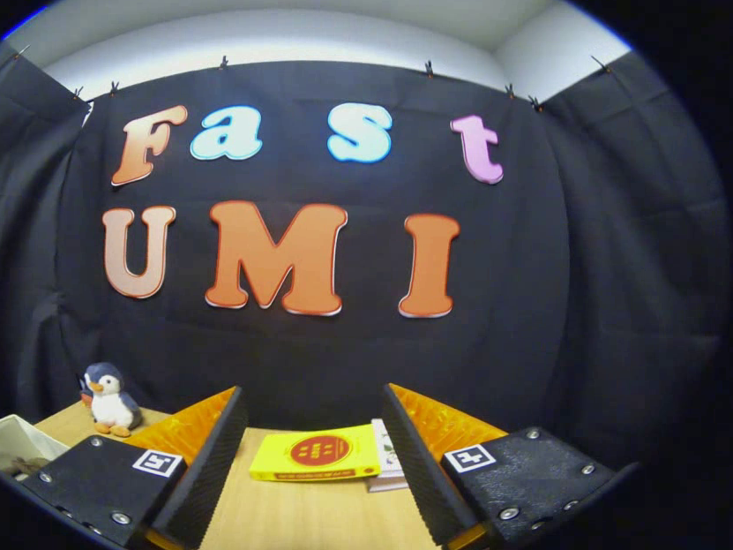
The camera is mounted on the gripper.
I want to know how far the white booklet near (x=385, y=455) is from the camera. It's 49.2 centimeters away.
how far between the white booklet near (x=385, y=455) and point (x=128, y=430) Somewhere around 64.9 centimeters.
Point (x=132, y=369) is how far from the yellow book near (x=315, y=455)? About 73.2 centimeters.
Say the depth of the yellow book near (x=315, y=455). I'd say 48.4 centimeters.
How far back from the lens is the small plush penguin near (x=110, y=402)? It's 43.2 centimeters away.
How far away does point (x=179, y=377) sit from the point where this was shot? It's roughly 70.4 centimeters from the lens.
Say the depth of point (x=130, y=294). Close to 71.9 centimeters.
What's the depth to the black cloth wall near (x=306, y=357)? 75.1 centimeters.
